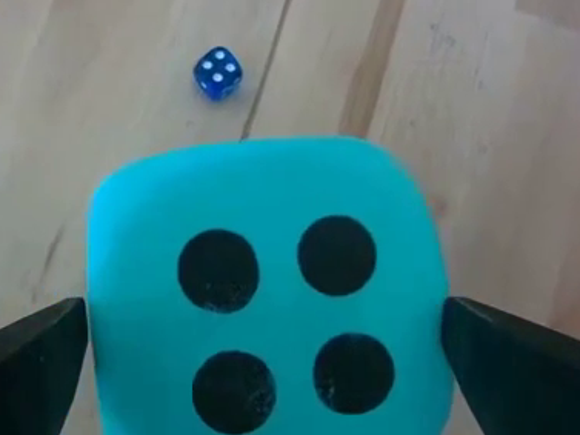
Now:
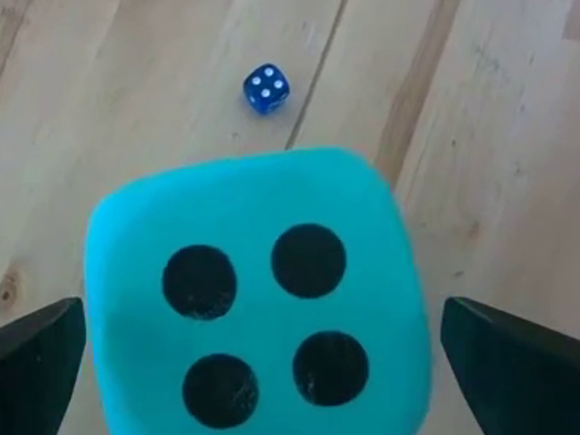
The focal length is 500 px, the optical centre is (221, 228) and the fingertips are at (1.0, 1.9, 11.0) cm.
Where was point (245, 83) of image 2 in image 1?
[195, 68]
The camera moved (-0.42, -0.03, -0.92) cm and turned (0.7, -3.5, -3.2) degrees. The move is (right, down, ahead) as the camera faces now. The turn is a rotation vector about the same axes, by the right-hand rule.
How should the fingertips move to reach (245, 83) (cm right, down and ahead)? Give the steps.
Match in image 1: (195, 68)
Lens distortion: small
Corrected for the turn = (195, 68) rotated by (-0.7, 3.5, 3.2) degrees = (234, 74)
Disparity in x = 234 - 245 = -11 px
Pixels from centre = 234 - 221 = 13 px
Depth = (focal length * move right - pixels from centre * move ahead) / disparity = (500 * (-0.42) - 13 * (-0.92)) / (-11) = (-210 - (-11.96)) / (-11) = -198.04 / (-11) = 18.0 cm
Right of the camera = (x - centre x) * depth / focal length = (245 - 221) * 18.0 / 500 = 0.9 cm
Down from the camera = (y - centre y) * depth / focal length = (83 - 228) * 18.0 / 500 = -5.2 cm
From the fingertips = (right, down, depth) - fingertips = (0.9, -5.2, 18.0) - (1.0, 1.9, 11.0) = (-0.1, -7.1, 7.0) cm
Between the fingers? no
